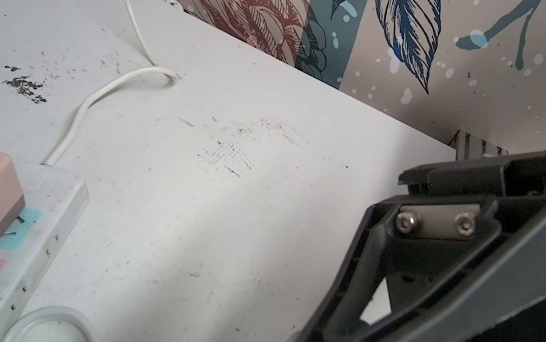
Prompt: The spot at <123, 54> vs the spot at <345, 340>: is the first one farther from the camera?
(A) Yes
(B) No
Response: A

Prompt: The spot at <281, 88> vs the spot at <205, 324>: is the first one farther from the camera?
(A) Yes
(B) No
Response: A

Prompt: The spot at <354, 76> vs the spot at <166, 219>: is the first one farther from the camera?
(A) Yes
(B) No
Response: A

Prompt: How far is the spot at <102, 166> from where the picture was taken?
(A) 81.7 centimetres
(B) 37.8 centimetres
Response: B

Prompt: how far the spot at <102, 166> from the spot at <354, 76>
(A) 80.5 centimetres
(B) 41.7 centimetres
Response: B

